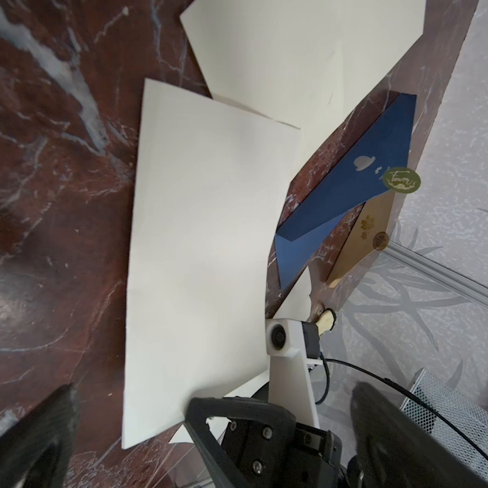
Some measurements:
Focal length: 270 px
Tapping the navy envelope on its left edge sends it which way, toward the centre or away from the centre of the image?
Away from the centre.
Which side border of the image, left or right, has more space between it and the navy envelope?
Left.
